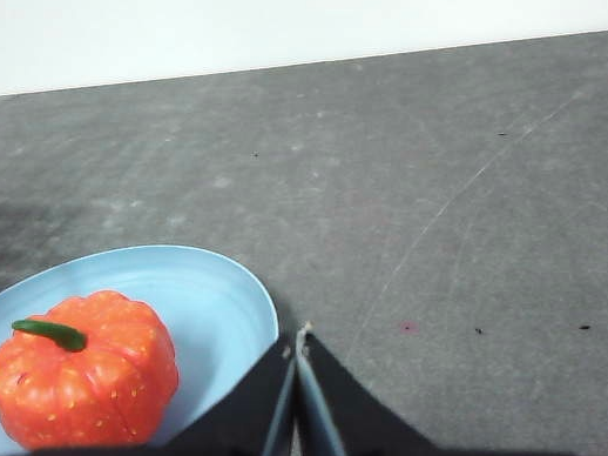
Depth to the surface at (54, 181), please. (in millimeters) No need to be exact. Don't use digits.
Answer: Five hundred nineteen millimetres.
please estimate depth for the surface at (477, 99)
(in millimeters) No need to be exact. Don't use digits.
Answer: Five hundred forty-eight millimetres.
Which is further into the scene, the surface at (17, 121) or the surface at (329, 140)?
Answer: The surface at (17, 121).
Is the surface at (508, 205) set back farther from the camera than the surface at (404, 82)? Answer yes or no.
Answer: No.
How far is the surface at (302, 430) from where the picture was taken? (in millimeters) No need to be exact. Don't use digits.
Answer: One hundred eleven millimetres.
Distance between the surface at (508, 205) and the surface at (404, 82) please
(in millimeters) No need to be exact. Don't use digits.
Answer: Two hundred eighty-seven millimetres.
